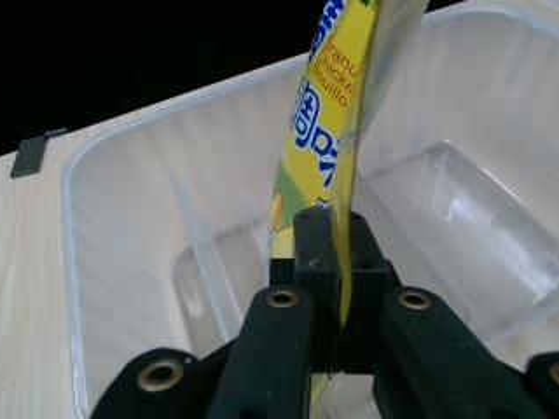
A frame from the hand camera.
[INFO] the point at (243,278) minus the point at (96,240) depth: 7 cm
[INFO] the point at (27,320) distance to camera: 22 cm
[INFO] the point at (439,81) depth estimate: 23 cm
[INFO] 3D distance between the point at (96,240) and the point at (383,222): 16 cm
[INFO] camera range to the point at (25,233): 27 cm
